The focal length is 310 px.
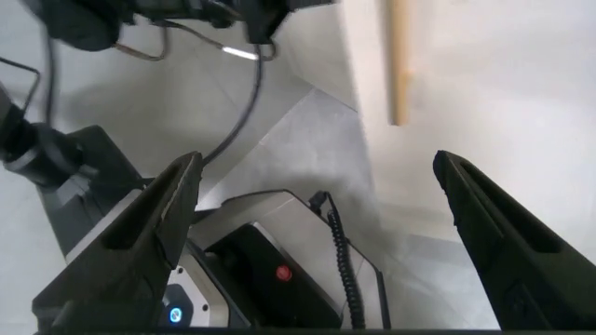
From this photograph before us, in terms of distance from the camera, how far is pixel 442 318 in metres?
0.659

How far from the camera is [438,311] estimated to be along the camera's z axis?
0.668 m
